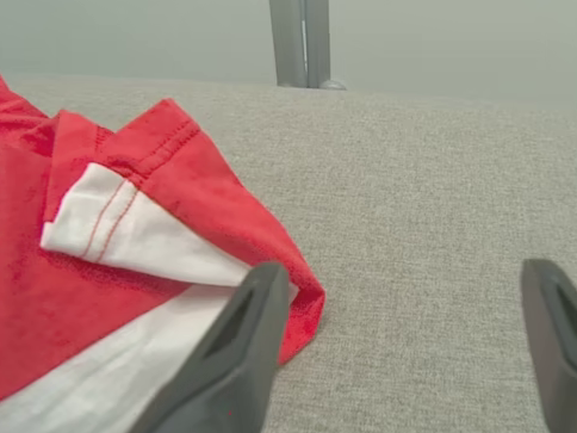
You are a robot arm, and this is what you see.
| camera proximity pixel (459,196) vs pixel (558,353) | pixel (558,353) |
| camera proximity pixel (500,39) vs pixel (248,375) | pixel (248,375) |
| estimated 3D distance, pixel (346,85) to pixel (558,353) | 0.68 m |
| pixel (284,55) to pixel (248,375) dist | 0.67 m |
